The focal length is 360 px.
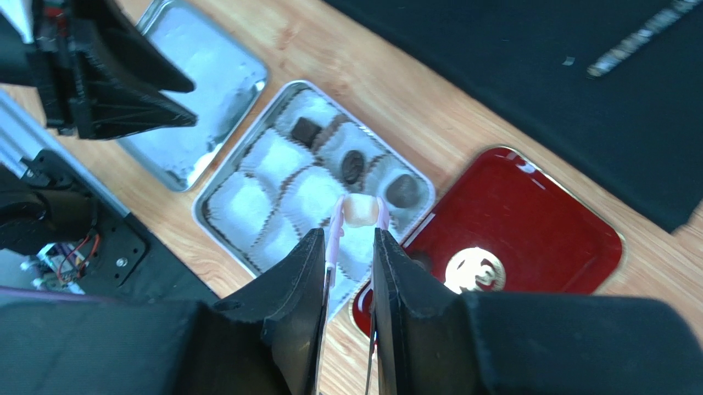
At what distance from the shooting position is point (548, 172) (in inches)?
13.93

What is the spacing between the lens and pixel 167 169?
1.405 ft

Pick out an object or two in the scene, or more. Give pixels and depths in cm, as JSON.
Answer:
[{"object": "red tray", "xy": [528, 214], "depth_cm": 35.3}]

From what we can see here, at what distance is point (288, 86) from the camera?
352 millimetres

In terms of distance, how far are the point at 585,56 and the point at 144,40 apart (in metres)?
0.397

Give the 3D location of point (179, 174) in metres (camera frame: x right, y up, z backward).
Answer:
(-0.201, 0.027, -0.425)

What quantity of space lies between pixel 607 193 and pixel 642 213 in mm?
33

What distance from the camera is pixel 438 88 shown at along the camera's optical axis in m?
0.374

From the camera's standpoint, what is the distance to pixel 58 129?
0.827 feet

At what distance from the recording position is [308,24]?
0.401 m

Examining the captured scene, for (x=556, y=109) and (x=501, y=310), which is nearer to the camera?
(x=501, y=310)

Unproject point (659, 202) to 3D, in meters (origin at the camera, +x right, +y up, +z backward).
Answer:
(0.289, -0.006, -0.323)

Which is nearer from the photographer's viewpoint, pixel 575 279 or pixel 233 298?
pixel 233 298

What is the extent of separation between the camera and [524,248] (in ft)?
1.158

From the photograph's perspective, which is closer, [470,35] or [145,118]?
[145,118]

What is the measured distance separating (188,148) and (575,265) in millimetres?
441

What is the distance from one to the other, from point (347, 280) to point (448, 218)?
12.2cm

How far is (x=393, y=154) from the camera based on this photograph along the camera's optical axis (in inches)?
13.16
